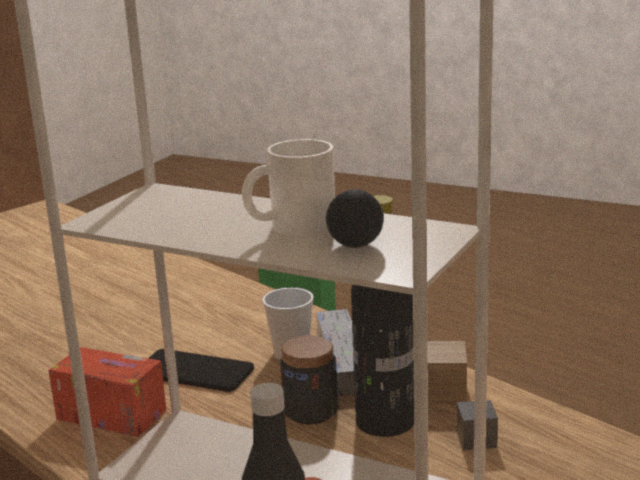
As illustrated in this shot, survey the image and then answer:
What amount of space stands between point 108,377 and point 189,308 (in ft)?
1.218

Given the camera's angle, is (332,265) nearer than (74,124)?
Yes

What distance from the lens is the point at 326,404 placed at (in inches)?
49.49

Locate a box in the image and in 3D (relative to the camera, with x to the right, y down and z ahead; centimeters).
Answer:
(111, 391), at (-26.4, 19.2, 124.7)

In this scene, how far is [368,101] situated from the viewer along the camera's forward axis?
15.825 ft

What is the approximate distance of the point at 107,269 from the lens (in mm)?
1786

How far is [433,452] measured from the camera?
1.195 m

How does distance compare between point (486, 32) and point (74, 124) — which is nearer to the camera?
point (486, 32)

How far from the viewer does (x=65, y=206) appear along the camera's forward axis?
2.130 meters

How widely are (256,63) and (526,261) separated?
1922mm

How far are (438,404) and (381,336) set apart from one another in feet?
0.574

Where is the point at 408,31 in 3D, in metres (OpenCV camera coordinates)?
(0.414, -0.975, 4.601)

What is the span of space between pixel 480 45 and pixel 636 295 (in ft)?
9.149

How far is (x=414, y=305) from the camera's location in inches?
34.11

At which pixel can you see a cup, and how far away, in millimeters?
[287, 318], 1393 millimeters

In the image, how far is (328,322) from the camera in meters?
1.459

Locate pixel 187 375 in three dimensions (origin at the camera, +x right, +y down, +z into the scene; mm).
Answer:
(-187, 191, 1386)

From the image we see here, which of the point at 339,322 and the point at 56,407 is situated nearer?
the point at 56,407

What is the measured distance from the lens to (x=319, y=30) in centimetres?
481.4
